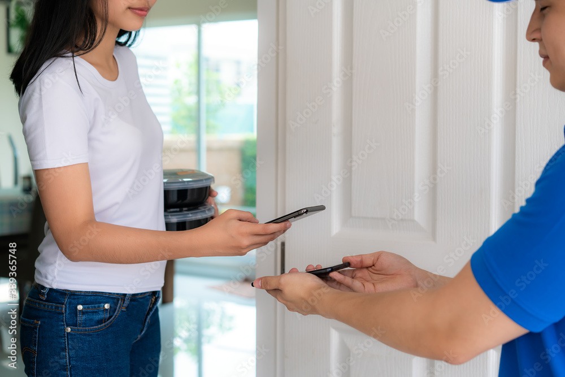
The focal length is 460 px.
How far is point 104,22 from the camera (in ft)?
3.32

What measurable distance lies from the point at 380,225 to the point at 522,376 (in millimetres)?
557

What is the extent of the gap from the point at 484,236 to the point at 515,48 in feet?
1.39

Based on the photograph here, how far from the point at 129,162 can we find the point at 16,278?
2.65 metres

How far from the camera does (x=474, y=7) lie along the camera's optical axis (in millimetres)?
1034

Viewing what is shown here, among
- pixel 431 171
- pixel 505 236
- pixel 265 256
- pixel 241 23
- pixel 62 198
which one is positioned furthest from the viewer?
pixel 241 23

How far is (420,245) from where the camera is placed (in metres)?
1.11

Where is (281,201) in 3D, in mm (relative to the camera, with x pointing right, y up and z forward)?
(-4, -36, 1273)

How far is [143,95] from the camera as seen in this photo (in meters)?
1.19

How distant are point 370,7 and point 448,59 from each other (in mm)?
228

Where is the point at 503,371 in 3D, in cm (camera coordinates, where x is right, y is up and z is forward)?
(33, -28, 69)

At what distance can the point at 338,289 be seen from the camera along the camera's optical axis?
3.22ft

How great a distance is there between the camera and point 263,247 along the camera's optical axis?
130 cm

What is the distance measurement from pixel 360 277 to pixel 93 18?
2.69ft

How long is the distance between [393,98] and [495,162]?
277 millimetres

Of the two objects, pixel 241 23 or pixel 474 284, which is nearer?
pixel 474 284

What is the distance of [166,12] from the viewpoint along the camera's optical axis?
4.79 meters

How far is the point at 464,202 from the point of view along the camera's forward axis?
1073 mm

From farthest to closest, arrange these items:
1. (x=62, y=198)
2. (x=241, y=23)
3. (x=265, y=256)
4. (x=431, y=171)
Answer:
(x=241, y=23), (x=265, y=256), (x=431, y=171), (x=62, y=198)

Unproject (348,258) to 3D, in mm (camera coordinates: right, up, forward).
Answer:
(143, -151, 1003)

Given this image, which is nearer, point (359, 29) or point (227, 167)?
point (359, 29)

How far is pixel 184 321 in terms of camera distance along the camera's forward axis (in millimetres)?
3525

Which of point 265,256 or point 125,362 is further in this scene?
point 265,256
